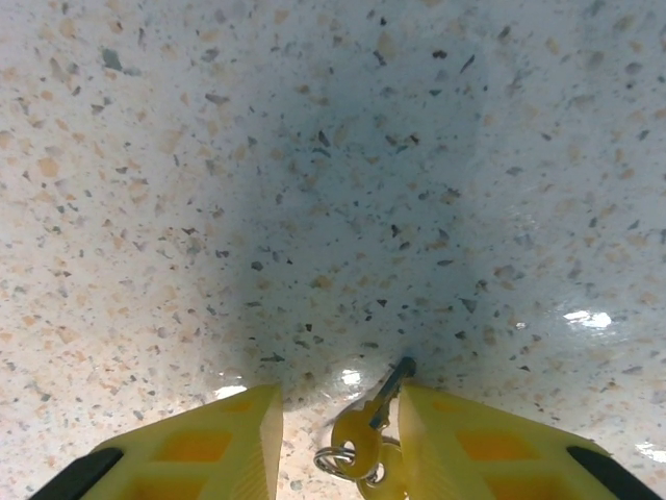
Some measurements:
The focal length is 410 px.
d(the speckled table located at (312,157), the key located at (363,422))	5.9 centimetres.
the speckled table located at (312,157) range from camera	7.7 centimetres.
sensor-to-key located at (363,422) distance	9.2 centimetres.
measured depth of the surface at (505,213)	7.5 centimetres.
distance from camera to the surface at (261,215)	8.2 centimetres.
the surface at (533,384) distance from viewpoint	8.6 centimetres.
